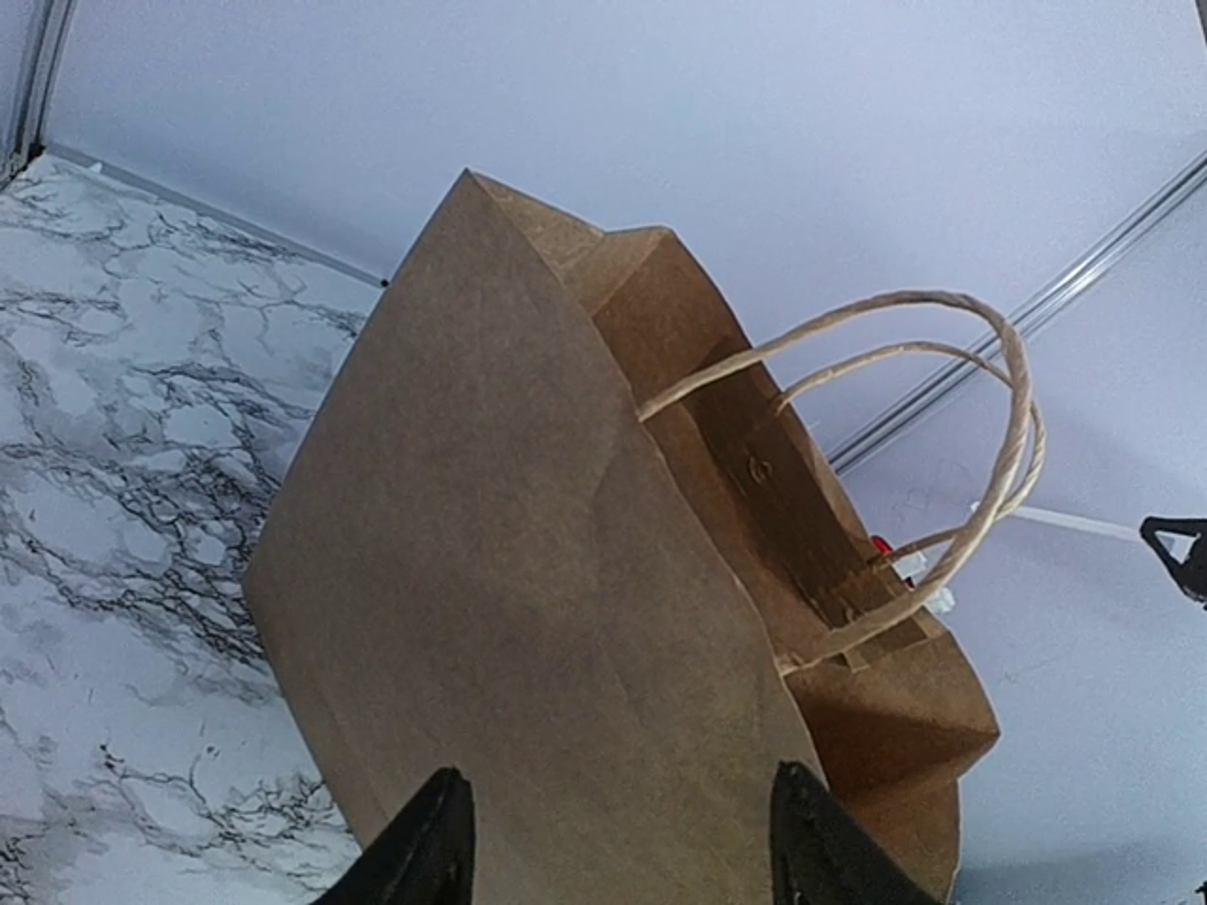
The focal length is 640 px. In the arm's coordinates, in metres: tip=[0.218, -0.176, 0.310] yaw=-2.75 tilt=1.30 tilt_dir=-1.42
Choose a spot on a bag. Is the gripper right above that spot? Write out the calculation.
Bag: at (538, 583)
Spot straight below the gripper: (260, 871)
Offset right in the image ≈ 0.012 m
Offset up in the image ≈ 0.074 m
Image right, in the arm's axes = (cos(yaw), sin(yaw)) = (cos(-2.75), sin(-2.75)) = (-0.924, -0.382)
Image up, in the arm's axes = (-sin(yaw), cos(yaw)) = (0.382, -0.924)
Move = offset right × image right + offset up × image up = 0.012 × (-0.924, -0.382) + 0.074 × (0.382, -0.924) = (0.017, -0.073) m
New position = tip + move = (0.218, -0.176) + (0.017, -0.073) = (0.235, -0.249) m
Length of the move = √(0.017² + (-0.073)²) = 0.075 m
Lined up (within 0.02 m)? 0.075 ≥ 0.02, so no
